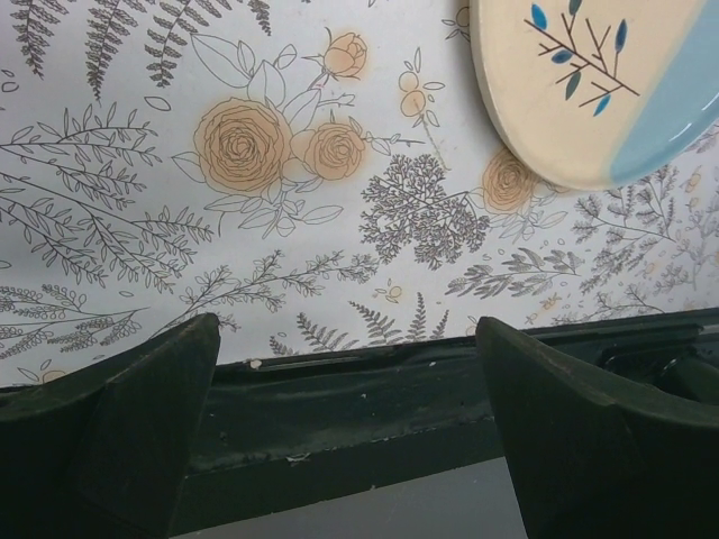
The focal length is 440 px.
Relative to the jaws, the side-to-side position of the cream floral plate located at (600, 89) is 13.0 cm right.
